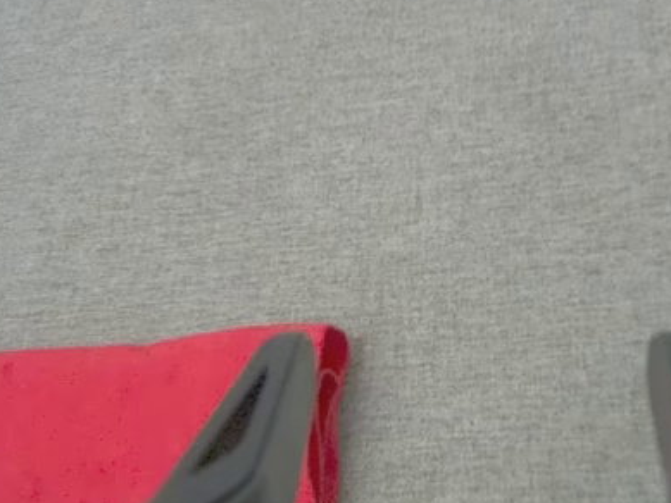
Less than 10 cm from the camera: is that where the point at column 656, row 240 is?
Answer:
No.
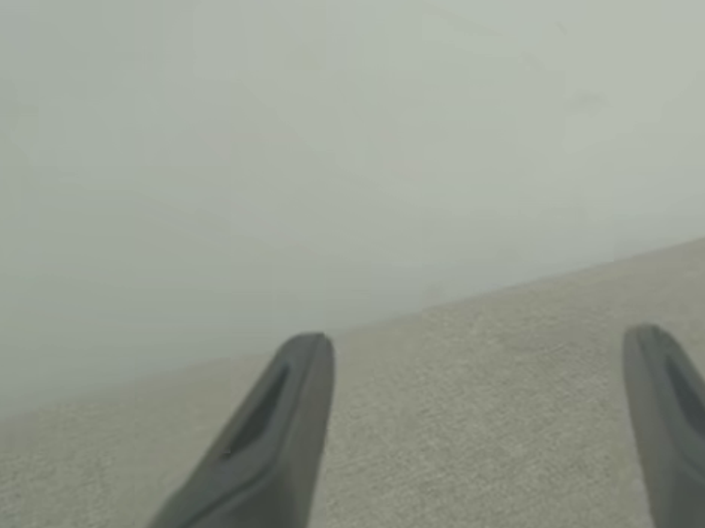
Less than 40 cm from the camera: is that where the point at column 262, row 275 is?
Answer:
No.
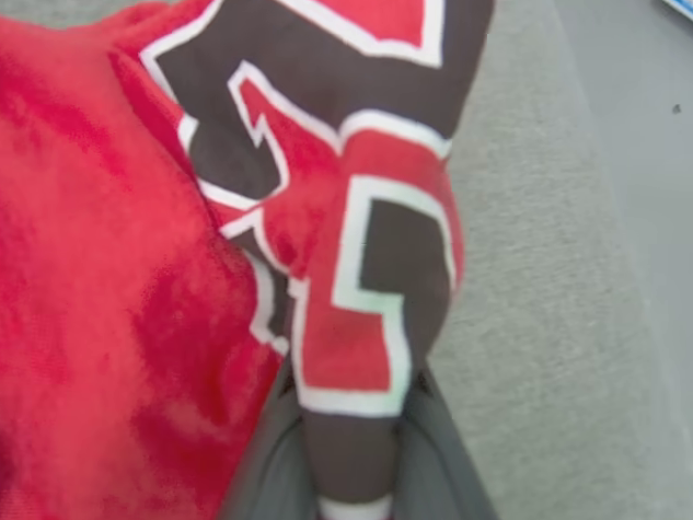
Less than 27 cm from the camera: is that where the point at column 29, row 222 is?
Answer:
Yes.
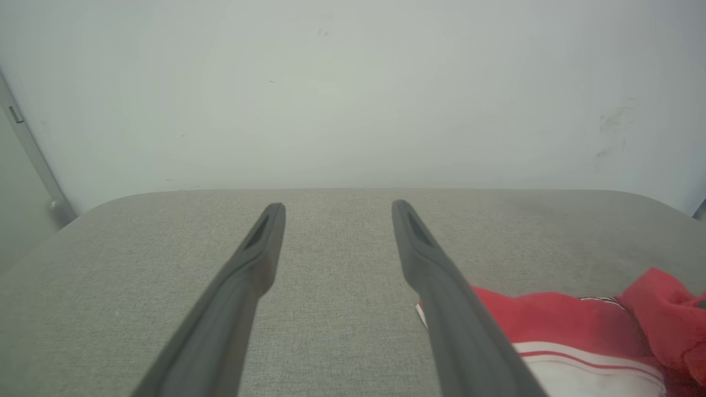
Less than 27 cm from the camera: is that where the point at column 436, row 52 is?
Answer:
No.
